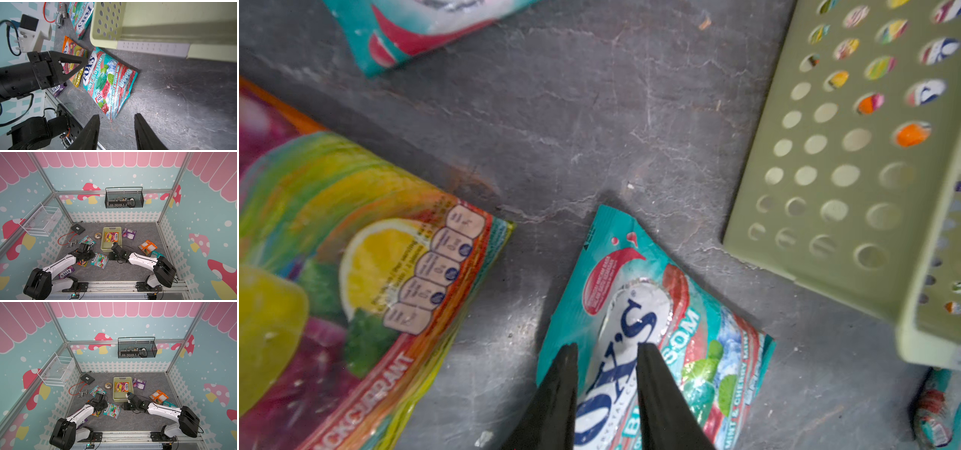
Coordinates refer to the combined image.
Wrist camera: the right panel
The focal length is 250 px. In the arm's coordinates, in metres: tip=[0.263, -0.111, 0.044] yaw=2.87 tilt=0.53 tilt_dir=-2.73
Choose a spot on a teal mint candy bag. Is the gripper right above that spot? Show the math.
Teal mint candy bag: at (649, 303)
Going straight down, the gripper lands at: (594, 345)
Error right in the picture ≈ 0.027 m
Error up in the picture ≈ 0.012 m
Picture right, in the arm's axes = (cos(yaw), sin(yaw)) = (cos(2.87), sin(2.87)) = (-0.963, 0.268)
Picture up, in the arm's axes = (-sin(yaw), cos(yaw)) = (-0.268, -0.963)
Move = error right * picture right + error up * picture up = 0.027 * (-0.963, 0.268) + 0.012 * (-0.268, -0.963) = (-0.029, -0.004) m
Target = tip + move = (0.263, -0.111) + (-0.029, -0.004) = (0.234, -0.115) m
Length of the move = sqrt((-0.029)^2 + (-0.004)^2) = 0.029 m
Lined up (within 0.02 m)? 0.029 >= 0.02, so no
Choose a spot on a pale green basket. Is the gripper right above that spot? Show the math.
Pale green basket: at (844, 175)
Going straight down, the gripper lands at: (594, 345)
Error right in the picture ≈ 0.100 m
Error up in the picture ≈ 0.065 m
Picture right, in the arm's axes = (cos(yaw), sin(yaw)) = (cos(2.87), sin(2.87)) = (-0.963, 0.268)
Picture up, in the arm's axes = (-sin(yaw), cos(yaw)) = (-0.268, -0.963)
Move = error right * picture right + error up * picture up = 0.100 * (-0.963, 0.268) + 0.065 * (-0.268, -0.963) = (-0.114, -0.036) m
Target = tip + move = (0.263, -0.111) + (-0.114, -0.036) = (0.149, -0.147) m
Length of the move = sqrt((-0.114)^2 + (-0.036)^2) = 0.120 m
Lined up (within 0.02 m)? 0.120 >= 0.02, so no
